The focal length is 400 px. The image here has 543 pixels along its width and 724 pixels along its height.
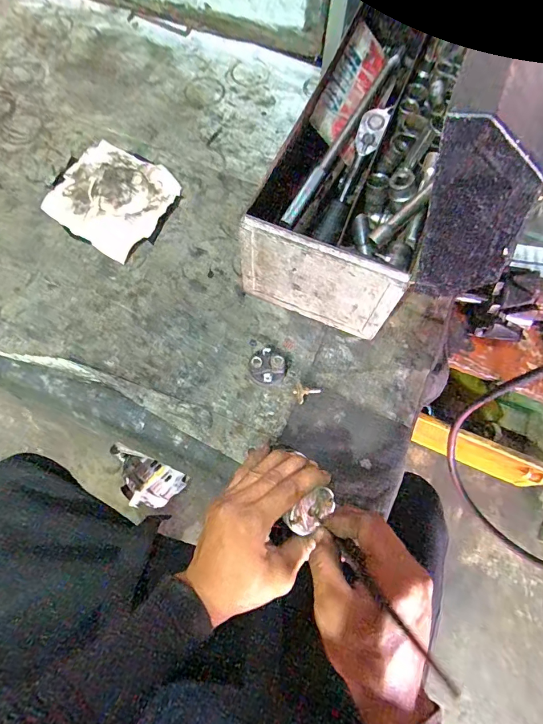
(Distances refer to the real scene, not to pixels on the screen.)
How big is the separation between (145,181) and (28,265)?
0.682ft

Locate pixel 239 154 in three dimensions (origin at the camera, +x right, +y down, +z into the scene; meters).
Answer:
(-0.052, -0.333, 0.638)

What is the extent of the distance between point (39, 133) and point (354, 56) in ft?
1.652

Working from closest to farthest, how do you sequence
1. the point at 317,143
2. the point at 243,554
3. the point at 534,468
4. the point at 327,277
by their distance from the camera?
the point at 243,554 < the point at 327,277 < the point at 317,143 < the point at 534,468

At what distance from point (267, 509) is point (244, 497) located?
0.95 inches

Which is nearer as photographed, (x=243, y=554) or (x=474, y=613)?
(x=243, y=554)

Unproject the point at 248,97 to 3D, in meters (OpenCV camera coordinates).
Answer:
(-0.040, -0.460, 0.688)

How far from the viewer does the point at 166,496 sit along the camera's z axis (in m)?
0.892

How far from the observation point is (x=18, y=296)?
0.538m

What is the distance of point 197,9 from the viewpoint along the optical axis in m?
0.715

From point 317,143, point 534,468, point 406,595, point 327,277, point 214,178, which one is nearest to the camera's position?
point 406,595

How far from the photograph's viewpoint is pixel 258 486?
36.0 centimetres

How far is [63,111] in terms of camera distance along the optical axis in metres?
0.660

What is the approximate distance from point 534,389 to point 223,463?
0.466m

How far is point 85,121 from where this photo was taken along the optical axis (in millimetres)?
654

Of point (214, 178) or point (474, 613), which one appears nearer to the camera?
point (214, 178)

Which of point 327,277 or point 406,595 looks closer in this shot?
point 406,595

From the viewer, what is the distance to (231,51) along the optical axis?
0.727 meters

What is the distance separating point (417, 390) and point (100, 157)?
1.907ft

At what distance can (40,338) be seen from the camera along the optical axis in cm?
52.5

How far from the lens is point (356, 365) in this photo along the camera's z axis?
0.514m

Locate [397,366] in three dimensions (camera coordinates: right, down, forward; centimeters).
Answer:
(16.3, 0.6, 51.1)

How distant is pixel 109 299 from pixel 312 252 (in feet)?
0.960
